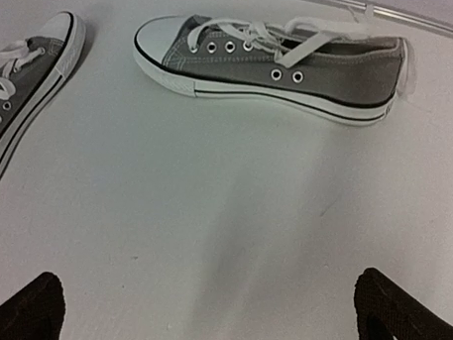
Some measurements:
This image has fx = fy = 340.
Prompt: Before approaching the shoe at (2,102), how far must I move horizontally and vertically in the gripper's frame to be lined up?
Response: left: 0.209 meters; down: 0.029 meters

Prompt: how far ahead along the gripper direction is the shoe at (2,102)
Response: roughly 0.215 meters

